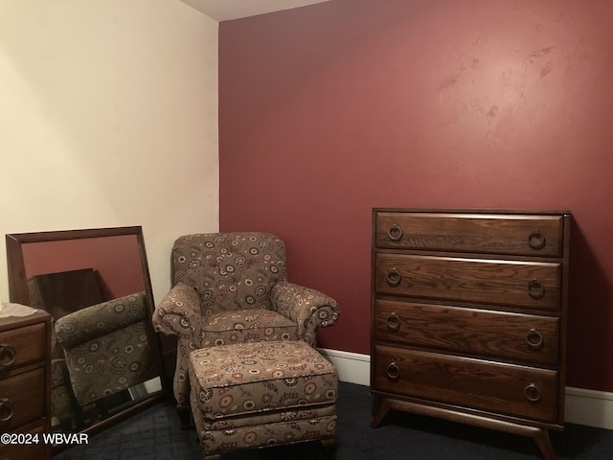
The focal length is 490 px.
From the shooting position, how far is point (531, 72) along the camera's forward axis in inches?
98.1

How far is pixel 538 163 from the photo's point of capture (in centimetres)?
252

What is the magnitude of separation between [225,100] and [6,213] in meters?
1.63

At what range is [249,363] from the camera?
2.03m

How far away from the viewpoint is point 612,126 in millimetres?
2367

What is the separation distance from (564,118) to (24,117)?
2546 millimetres

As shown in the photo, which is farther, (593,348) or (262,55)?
(262,55)

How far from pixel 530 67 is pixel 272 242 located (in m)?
1.70

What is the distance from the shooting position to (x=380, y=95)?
2.87 meters

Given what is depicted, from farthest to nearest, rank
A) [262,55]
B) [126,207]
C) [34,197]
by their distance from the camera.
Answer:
1. [262,55]
2. [126,207]
3. [34,197]

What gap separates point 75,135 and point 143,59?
653mm

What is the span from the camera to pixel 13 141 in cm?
217

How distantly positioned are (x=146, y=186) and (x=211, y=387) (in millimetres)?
1394

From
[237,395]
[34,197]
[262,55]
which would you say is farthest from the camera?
[262,55]

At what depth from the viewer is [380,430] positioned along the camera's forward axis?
2408 millimetres

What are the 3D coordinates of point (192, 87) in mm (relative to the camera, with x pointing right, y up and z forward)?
(-729, 914, 3180)

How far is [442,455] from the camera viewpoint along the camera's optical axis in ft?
7.18

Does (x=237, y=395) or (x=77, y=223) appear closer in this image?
(x=237, y=395)

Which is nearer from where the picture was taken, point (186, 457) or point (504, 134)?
point (186, 457)

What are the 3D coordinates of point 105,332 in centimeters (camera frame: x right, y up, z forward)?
(-101, -51, 249)

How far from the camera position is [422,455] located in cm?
219

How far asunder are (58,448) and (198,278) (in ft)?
3.49

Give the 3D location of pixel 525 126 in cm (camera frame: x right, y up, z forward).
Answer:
(112, 53, 253)
